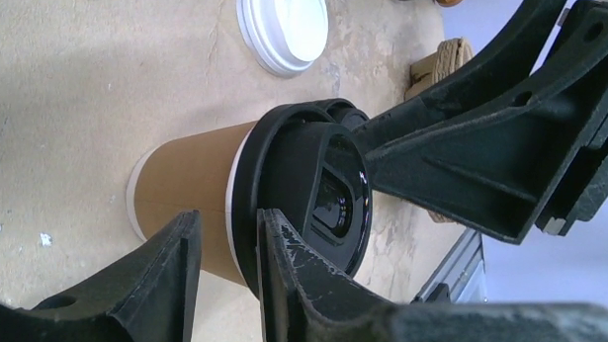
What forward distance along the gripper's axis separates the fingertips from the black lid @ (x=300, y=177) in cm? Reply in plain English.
Estimated 1.5 cm.

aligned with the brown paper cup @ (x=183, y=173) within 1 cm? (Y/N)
N.

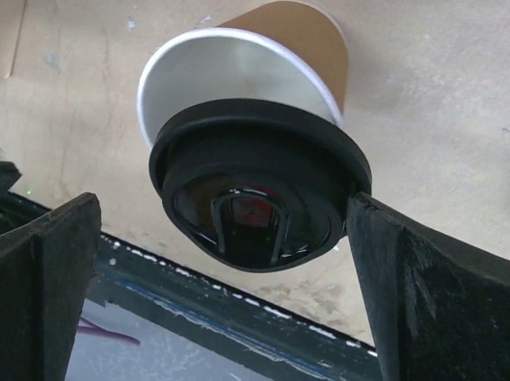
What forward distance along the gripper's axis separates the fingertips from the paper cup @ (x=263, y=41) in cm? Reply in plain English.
Estimated 3.7 cm.

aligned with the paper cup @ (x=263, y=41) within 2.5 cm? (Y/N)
N.

